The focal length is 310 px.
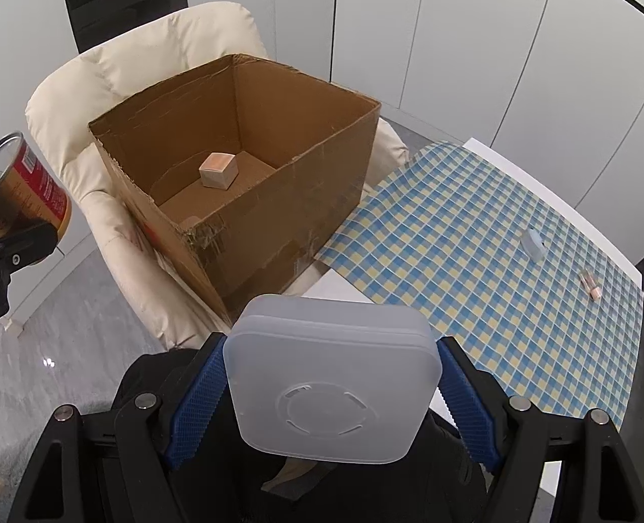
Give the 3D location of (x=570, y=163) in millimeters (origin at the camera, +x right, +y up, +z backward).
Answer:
(983, 385, -892)

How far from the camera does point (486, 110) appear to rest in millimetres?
1033

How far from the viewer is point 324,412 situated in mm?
111

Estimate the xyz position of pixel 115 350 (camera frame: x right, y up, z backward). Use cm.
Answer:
(-62.9, -27.2, -76.5)

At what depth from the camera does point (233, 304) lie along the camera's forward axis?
0.341m

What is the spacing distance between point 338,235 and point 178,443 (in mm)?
398

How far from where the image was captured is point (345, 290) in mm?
399

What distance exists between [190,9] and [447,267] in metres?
0.697

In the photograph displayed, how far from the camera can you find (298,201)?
12.53 inches

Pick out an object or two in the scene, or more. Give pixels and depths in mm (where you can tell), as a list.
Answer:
- open cardboard box (278, 221): 312 mm
- cream armchair (77, 105)
- small clear bottle (591, 283)
- tin (19, 185)
- frosted white plastic container (334, 377): 104 mm
- small pale cube (218, 171): 498 mm

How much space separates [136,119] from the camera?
0.373 meters

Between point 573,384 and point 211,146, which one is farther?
point 211,146

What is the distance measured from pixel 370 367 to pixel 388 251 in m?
0.344

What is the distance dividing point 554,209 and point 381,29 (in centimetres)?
109.3

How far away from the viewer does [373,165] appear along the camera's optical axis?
0.519 meters

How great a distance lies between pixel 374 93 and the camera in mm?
1352

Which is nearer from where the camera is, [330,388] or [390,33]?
[330,388]

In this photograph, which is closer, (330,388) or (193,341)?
(330,388)
